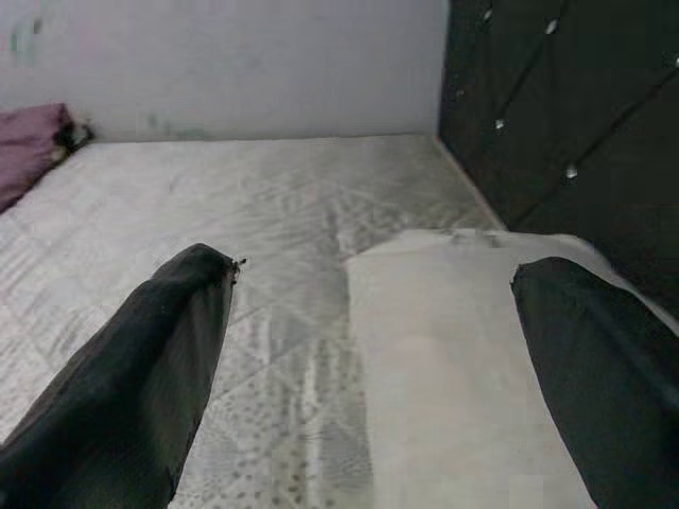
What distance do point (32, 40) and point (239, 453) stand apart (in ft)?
4.13

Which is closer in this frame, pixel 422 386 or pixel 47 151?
pixel 422 386

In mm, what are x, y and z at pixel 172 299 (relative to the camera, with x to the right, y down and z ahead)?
(-29, 8, 72)

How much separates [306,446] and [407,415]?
158 mm

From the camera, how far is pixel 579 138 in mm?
591

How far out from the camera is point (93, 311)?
0.66 meters

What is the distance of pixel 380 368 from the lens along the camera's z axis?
443 mm

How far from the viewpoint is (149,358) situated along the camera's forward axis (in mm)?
61

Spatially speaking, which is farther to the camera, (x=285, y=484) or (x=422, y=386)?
(x=285, y=484)

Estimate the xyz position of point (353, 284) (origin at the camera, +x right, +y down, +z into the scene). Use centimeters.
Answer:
(1.6, 5.1, 61.1)

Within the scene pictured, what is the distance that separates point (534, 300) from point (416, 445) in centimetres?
29.1

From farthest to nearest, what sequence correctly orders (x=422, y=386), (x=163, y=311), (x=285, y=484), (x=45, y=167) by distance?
(x=45, y=167) → (x=285, y=484) → (x=422, y=386) → (x=163, y=311)

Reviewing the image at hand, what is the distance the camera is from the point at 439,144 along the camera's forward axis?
120.9cm

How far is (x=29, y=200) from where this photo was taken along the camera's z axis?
3.121ft

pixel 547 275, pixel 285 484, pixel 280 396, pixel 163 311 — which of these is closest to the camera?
pixel 163 311

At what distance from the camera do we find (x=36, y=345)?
0.60 m

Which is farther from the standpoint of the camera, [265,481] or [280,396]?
[280,396]

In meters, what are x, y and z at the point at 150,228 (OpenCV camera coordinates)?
(-0.387, -0.042, 0.854)

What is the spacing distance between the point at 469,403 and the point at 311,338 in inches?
11.80

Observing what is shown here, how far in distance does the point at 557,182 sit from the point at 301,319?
440 mm

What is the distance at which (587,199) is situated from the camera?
0.58 meters

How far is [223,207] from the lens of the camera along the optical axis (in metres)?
0.92

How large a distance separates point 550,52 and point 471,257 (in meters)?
0.37
